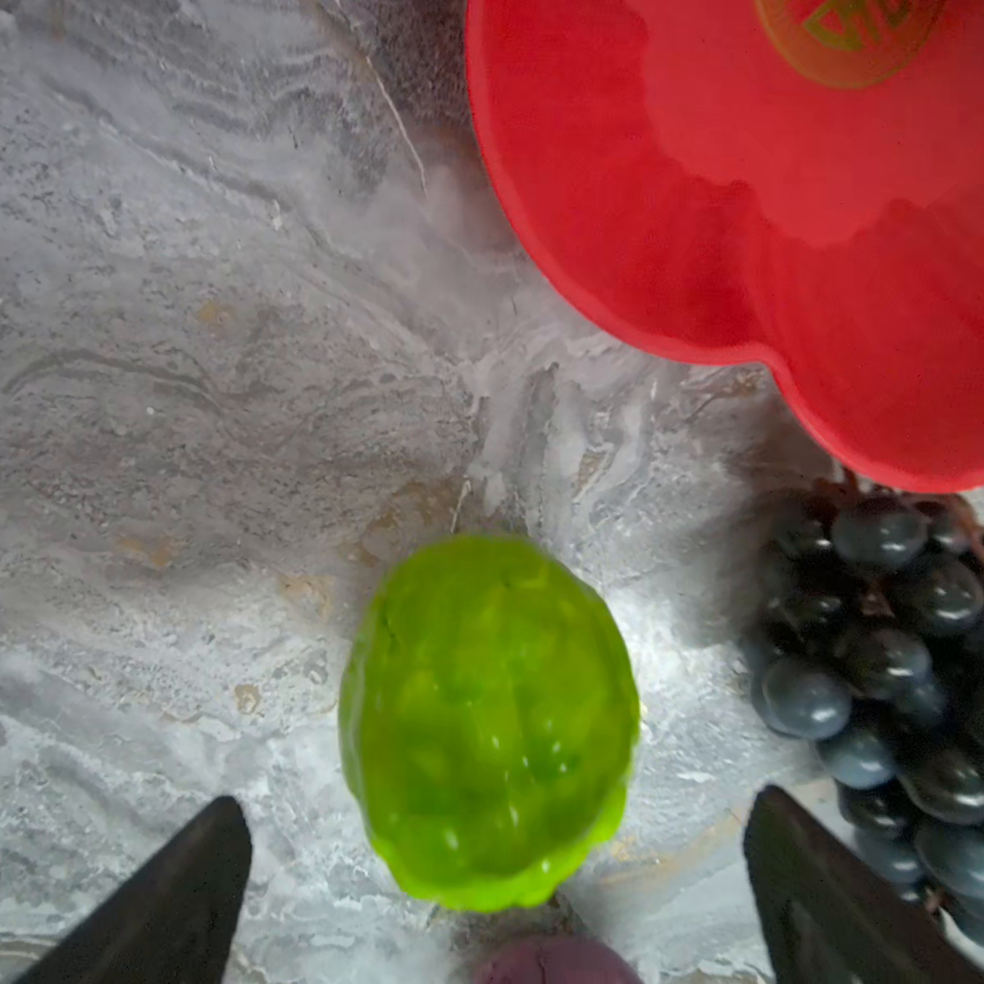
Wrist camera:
1. At a constant speed, which of the bumpy green ball at pixel (487, 712) or the purple ball at pixel (552, 951) would the camera reach sooner if heading straight for it?
the bumpy green ball
2. If a cord tied at the lens exactly reached the bumpy green ball at pixel (487, 712), would it be too short for the purple ball at pixel (552, 951)?
yes
